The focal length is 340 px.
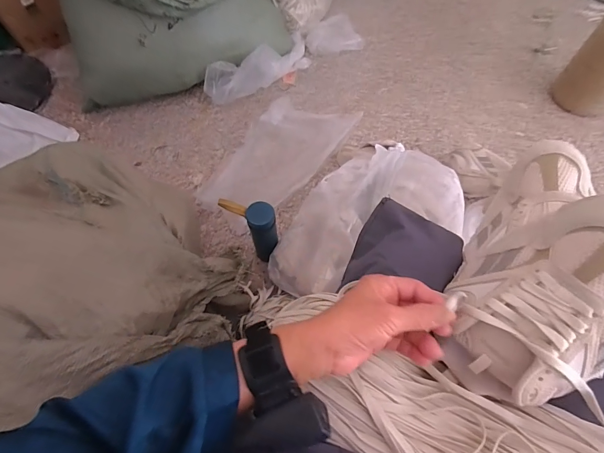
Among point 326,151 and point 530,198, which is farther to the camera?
point 326,151

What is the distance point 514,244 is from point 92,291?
1.709ft

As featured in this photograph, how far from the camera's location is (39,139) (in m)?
1.01

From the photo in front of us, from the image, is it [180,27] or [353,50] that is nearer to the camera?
[180,27]

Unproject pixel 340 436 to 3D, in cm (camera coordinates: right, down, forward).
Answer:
(3.7, 20.1, 32.9)

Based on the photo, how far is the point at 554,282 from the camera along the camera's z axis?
285 mm

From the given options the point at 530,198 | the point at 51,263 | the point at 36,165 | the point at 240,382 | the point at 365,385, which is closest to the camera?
the point at 240,382

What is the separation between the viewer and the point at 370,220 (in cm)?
45.2

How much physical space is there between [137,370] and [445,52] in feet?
4.71

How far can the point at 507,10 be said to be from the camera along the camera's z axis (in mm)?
1415

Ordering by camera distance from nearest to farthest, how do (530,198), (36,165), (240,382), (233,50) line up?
(240,382), (530,198), (36,165), (233,50)

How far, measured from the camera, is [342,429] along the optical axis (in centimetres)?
33.0

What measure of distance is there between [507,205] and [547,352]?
0.17m

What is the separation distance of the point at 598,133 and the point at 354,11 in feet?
3.17

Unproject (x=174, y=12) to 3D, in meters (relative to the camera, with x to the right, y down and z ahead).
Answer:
(-0.346, -0.581, 0.933)

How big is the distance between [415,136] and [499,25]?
719 millimetres

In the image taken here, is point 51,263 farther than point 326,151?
No

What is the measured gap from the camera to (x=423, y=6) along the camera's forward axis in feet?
4.71

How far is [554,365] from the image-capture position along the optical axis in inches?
10.91

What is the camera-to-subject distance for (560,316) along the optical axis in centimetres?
28.0

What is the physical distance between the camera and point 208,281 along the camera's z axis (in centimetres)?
67.5

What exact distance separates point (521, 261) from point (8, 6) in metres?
1.49

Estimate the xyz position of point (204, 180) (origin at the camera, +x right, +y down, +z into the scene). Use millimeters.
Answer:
(-286, -136, 1011)
